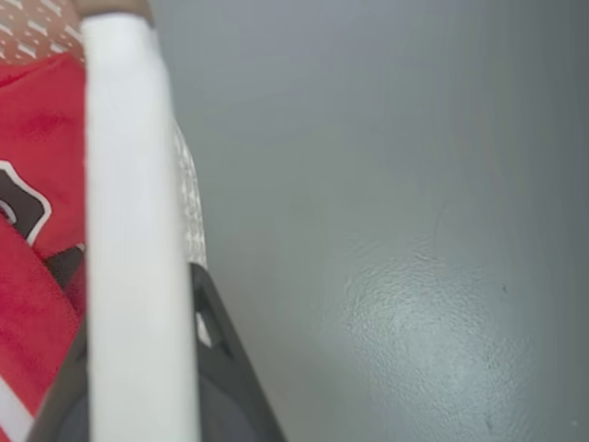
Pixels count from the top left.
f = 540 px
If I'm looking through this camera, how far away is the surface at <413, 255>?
Roughly 9.0 inches
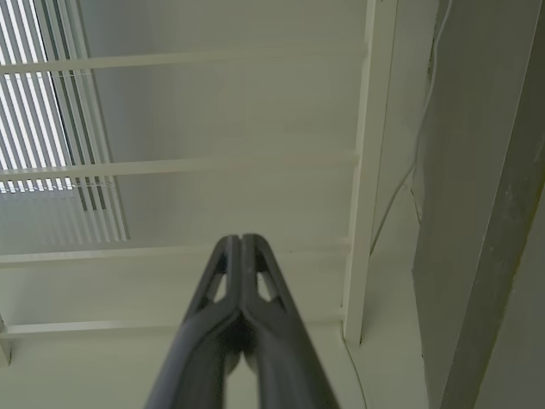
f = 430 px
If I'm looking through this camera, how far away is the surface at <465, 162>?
Roughly 31.6 inches
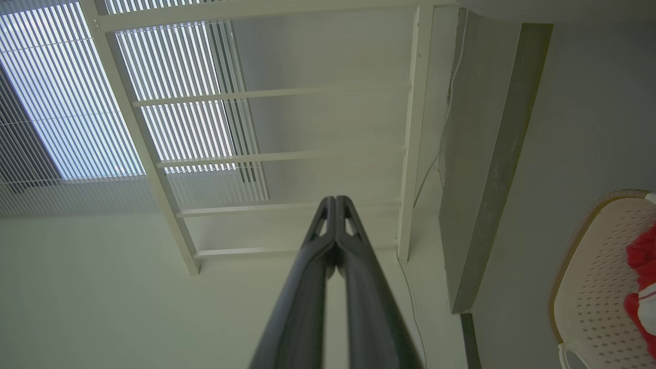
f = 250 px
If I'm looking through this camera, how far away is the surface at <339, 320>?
Roughly 37.1 inches
